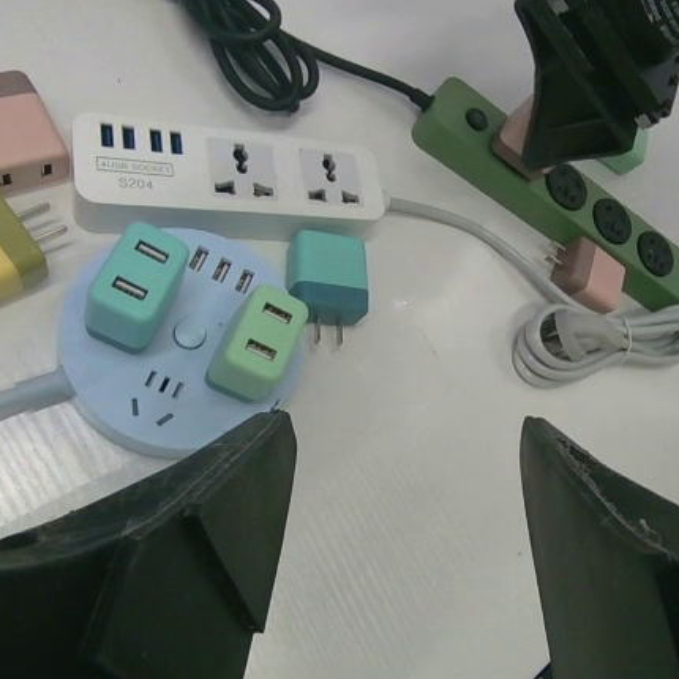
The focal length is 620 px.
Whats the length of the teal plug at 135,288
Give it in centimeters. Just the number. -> 5.1
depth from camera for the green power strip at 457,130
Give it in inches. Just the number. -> 15.8
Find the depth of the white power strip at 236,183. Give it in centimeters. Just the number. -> 31.4
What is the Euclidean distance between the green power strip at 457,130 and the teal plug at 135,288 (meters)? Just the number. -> 0.244
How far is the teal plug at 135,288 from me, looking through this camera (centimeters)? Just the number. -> 23.6
